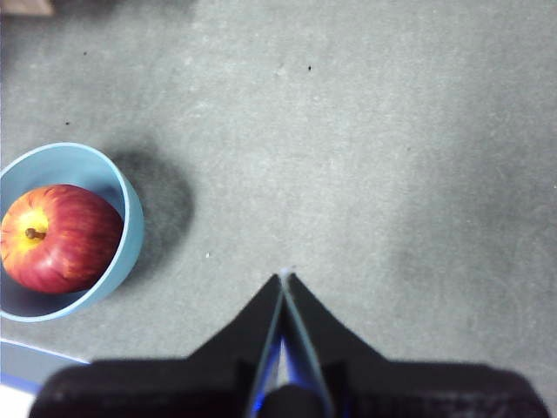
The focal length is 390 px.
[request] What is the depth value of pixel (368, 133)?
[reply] ~11.5in.
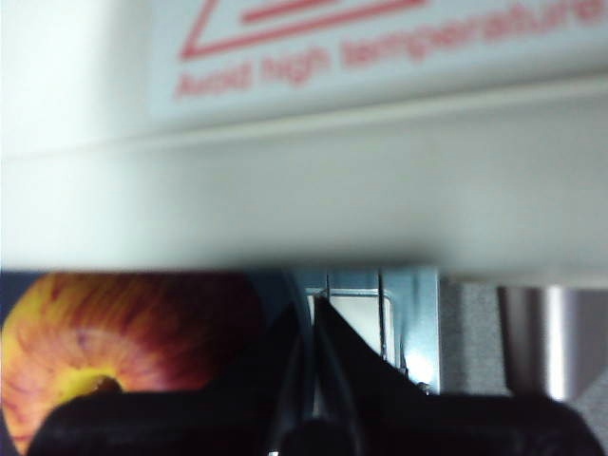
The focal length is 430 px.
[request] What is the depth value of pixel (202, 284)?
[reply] ~5.1in.
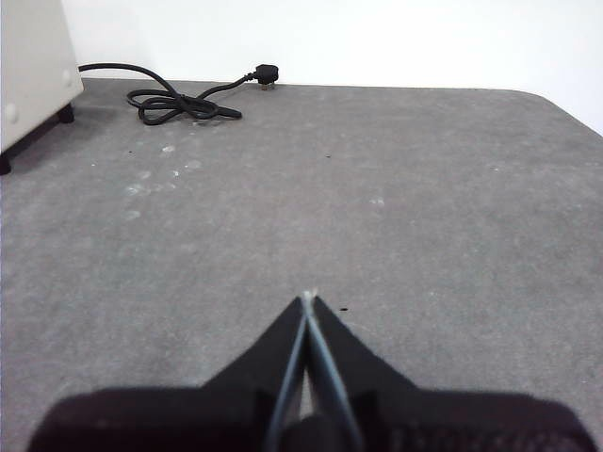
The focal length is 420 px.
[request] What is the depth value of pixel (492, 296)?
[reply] ~12.0in.
